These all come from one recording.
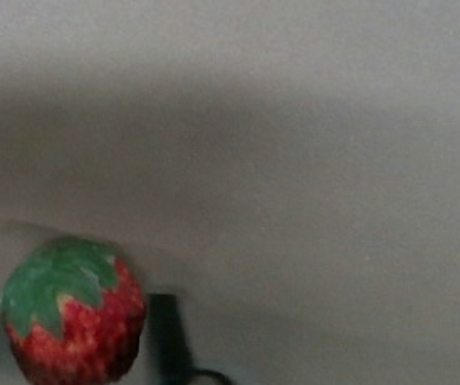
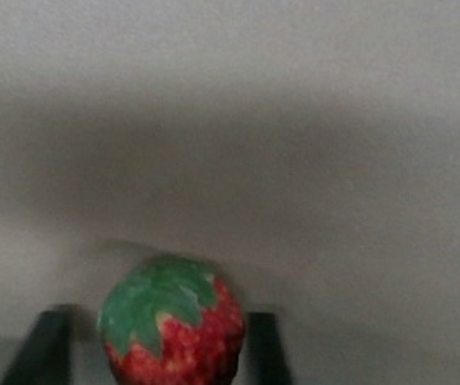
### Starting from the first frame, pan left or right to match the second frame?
left

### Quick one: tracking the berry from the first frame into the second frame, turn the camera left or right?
right

